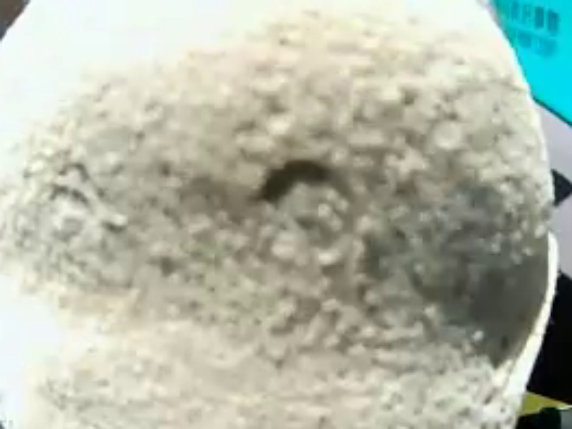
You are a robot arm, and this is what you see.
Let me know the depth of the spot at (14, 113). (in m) 0.045 m
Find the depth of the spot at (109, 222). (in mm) 44 mm
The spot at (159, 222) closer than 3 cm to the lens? no
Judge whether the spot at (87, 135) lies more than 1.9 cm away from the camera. yes
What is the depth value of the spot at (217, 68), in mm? 41 mm
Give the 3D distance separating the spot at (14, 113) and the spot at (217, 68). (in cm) 2.5 cm
